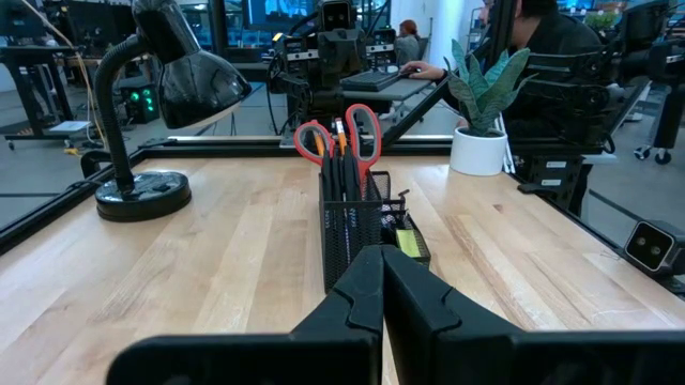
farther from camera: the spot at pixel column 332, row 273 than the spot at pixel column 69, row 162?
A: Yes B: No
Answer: B
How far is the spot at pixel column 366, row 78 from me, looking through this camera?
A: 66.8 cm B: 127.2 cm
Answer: B
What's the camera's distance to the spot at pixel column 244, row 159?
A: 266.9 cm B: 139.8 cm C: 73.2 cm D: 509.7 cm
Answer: C
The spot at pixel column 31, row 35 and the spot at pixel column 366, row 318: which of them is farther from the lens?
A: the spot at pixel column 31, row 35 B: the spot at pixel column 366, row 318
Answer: A
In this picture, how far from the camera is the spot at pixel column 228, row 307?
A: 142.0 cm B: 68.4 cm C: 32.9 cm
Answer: C
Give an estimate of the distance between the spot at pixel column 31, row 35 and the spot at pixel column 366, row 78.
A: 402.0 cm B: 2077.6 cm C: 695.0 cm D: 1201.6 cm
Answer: A
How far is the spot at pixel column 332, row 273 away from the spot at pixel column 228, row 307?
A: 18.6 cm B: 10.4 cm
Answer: B
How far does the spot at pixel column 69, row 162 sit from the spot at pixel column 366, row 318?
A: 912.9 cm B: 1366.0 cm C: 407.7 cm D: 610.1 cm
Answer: C
